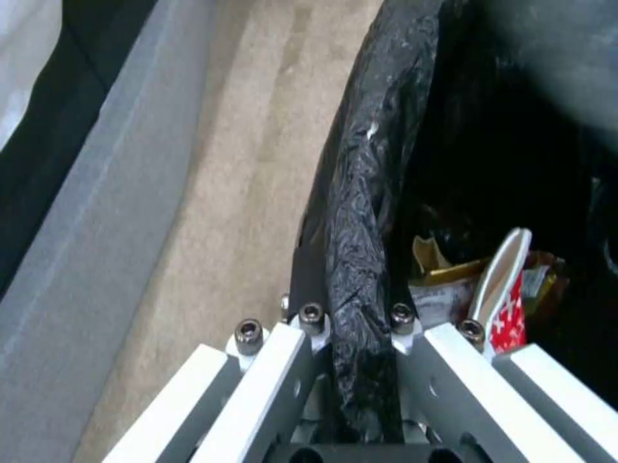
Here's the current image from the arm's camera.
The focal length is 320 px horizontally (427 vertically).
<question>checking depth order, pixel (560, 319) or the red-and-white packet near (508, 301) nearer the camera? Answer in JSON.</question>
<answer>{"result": "red-and-white packet near (508, 301)"}</answer>
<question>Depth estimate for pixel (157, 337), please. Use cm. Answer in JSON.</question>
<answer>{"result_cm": 49.3}</answer>
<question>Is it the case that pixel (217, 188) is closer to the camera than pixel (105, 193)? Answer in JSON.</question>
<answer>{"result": false}</answer>
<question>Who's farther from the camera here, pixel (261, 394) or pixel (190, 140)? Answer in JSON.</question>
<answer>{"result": "pixel (190, 140)"}</answer>
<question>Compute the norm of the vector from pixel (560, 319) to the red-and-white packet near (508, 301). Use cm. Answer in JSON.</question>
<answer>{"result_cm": 6.3}</answer>
